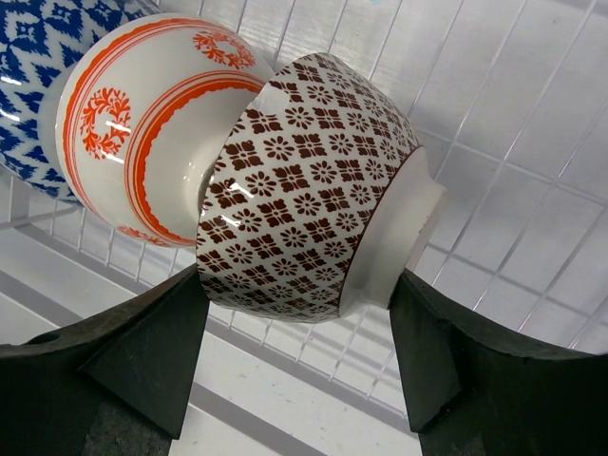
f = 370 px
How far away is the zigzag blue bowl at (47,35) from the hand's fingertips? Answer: 135 mm
